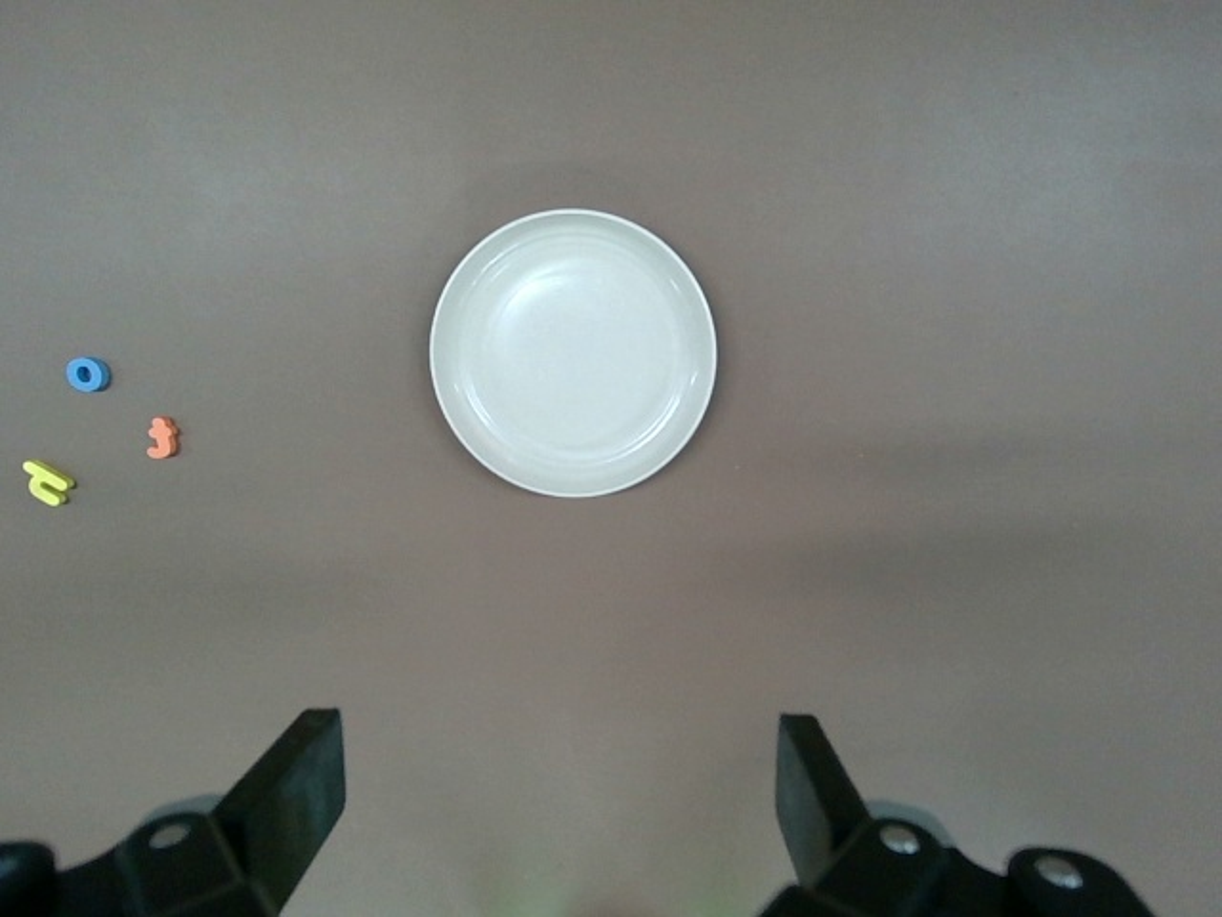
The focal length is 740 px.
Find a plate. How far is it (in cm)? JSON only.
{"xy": [575, 342], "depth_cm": 52.8}
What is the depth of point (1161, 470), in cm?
55.3
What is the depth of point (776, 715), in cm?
59.9
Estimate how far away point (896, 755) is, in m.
0.607
